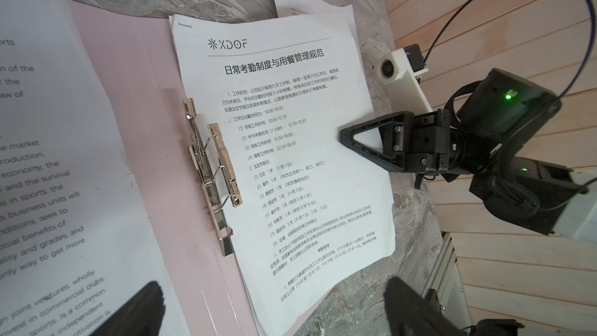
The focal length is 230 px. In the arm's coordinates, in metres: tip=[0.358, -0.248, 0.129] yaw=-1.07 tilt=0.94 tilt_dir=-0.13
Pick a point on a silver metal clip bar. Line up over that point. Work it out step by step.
Silver metal clip bar: pixel (210, 169)
Going straight down, the gripper lands at: (180, 261)
Error right in the image ≈ 0.017 m
Error up in the image ≈ 0.068 m
Image right, in the arm's axes = (cos(yaw), sin(yaw)) = (cos(-1.07), sin(-1.07)) = (0.480, -0.877)
Image up, in the arm's axes = (-sin(yaw), cos(yaw)) = (0.877, 0.480)
Move = error right × image right + error up × image up = 0.017 × (0.480, -0.877) + 0.068 × (0.877, 0.480) = (0.068, 0.018) m
New position = tip + move = (0.358, -0.248) + (0.068, 0.018) = (0.426, -0.230) m
Length of the move = √(0.068² + 0.018²) = 0.070 m
Lined up already (within 0.02 m)? 0.070 ≥ 0.02, so no
